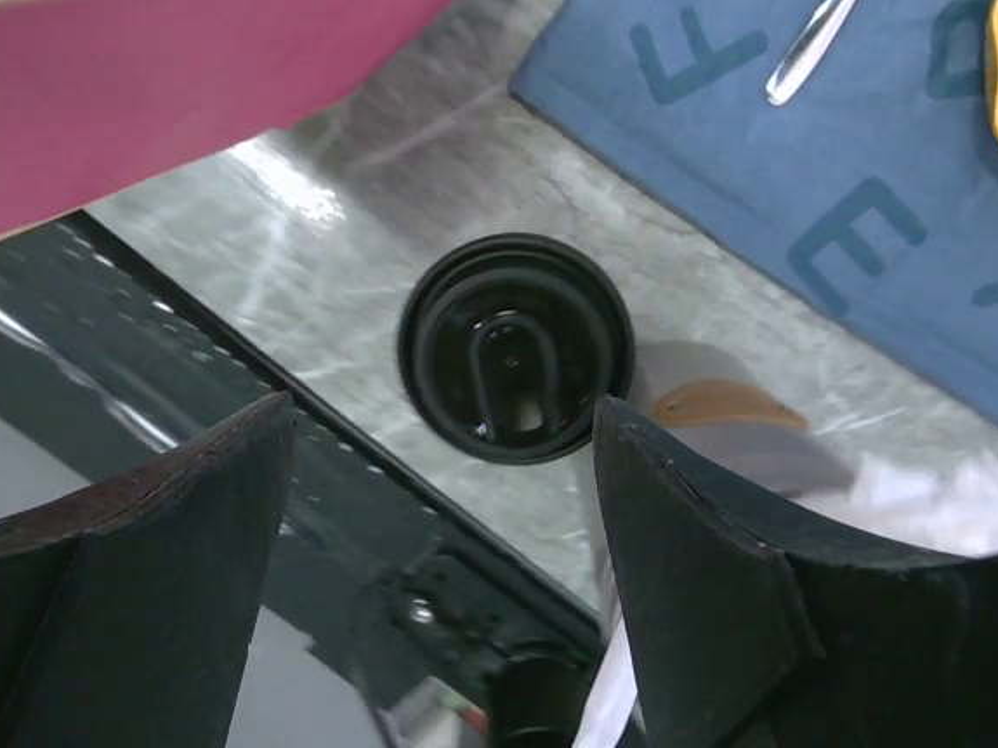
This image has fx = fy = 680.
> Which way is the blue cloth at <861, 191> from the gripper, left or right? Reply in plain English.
The side of the gripper that the blue cloth is on is the right.
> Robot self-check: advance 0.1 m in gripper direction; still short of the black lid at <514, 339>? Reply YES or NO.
NO
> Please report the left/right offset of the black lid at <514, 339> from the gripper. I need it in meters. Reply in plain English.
The horizontal offset in the image from the tool tip to the black lid at <514, 339> is 0.023 m right.
